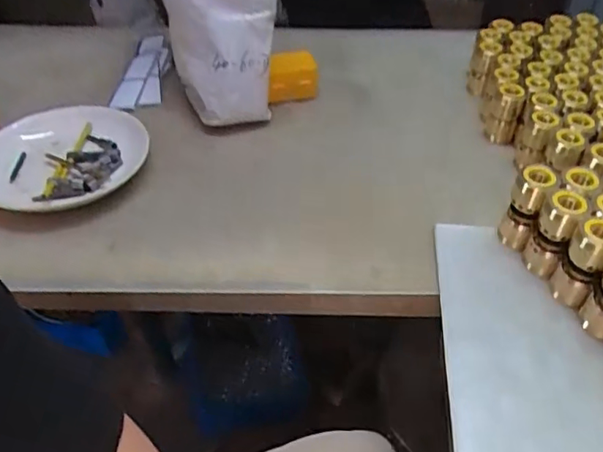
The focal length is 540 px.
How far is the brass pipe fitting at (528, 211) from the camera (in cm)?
57.0
